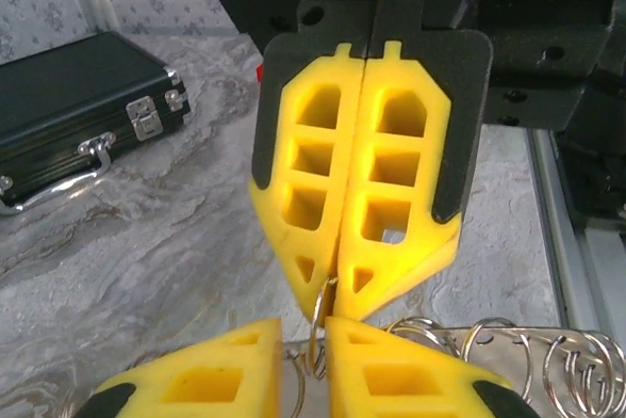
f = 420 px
the black case located at column 23, row 116 depth along approach from fingertips:
29 cm
the black case located at column 23, row 116 left/right of gripper:
left
